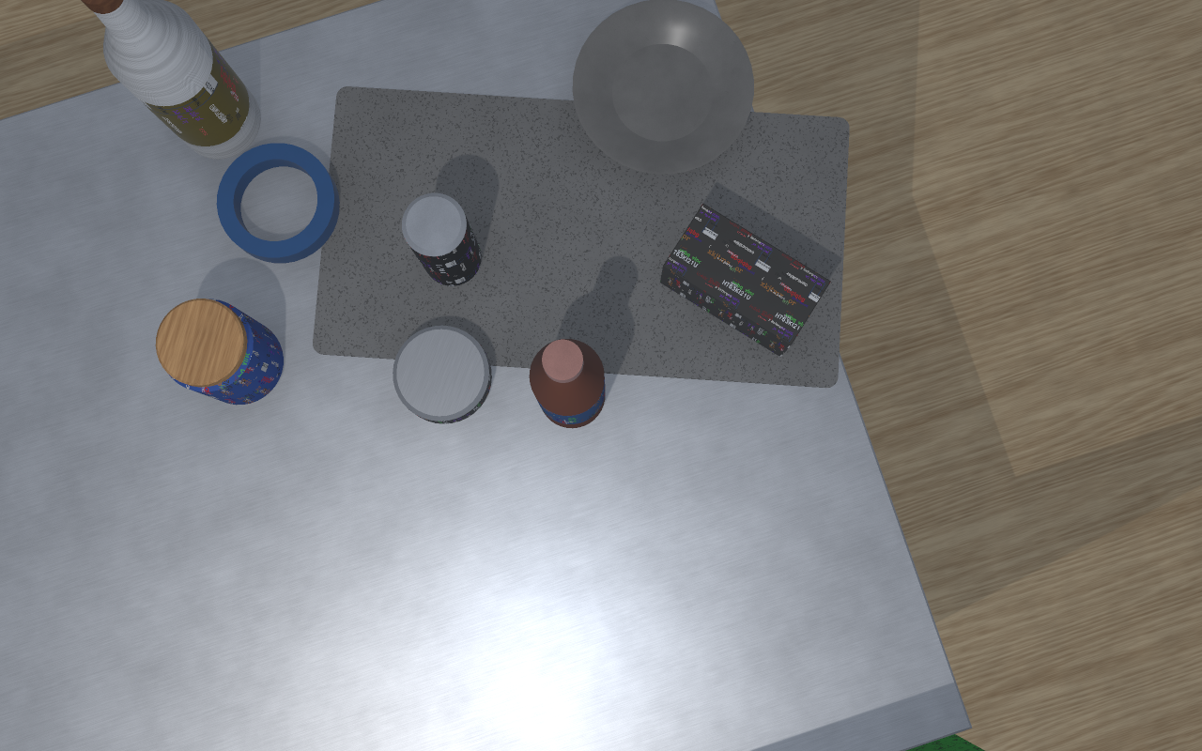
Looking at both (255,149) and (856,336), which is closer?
(255,149)

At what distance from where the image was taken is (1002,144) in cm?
215.2

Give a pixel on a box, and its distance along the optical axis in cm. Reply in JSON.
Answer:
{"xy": [743, 280], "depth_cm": 113.3}

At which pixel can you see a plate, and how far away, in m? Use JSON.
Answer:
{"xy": [663, 86], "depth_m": 1.229}

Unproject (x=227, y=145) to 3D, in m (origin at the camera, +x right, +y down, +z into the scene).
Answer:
(-0.337, -0.208, 1.200)

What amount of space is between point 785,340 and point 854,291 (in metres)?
1.032

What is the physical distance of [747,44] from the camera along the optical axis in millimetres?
2177

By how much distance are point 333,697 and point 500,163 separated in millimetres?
501

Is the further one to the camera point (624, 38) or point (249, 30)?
point (249, 30)

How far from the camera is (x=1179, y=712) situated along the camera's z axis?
203.6cm

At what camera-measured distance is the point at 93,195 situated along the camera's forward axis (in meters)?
1.227

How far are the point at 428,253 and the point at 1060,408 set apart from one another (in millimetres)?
1342

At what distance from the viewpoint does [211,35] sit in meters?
2.187

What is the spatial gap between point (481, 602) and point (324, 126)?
1.512 feet

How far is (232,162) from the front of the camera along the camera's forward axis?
1203 millimetres

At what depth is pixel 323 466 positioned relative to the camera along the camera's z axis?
1.194 m

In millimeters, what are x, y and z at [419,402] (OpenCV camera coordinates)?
(-159, 23, 1163)

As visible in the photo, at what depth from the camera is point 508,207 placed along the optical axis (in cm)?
122.0

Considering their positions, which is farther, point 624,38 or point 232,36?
point 232,36
